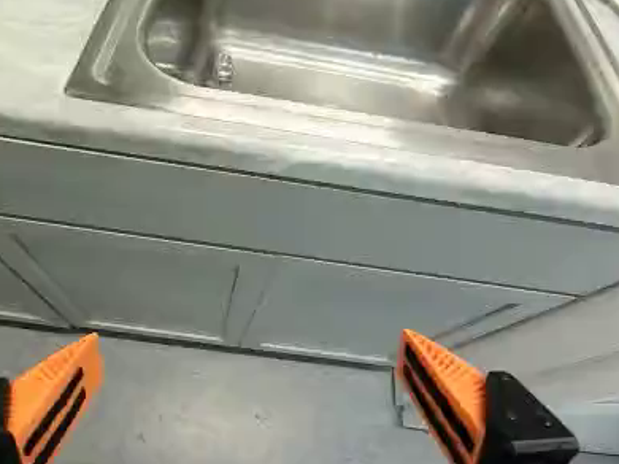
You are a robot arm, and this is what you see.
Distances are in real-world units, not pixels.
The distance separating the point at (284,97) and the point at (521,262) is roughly 0.452 m.
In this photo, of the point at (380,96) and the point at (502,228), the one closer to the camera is the point at (502,228).
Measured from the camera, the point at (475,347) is 0.869 m away.
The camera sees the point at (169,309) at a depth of 0.760 m.
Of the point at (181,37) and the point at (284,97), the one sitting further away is the point at (284,97).
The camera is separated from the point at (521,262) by 0.535 m.
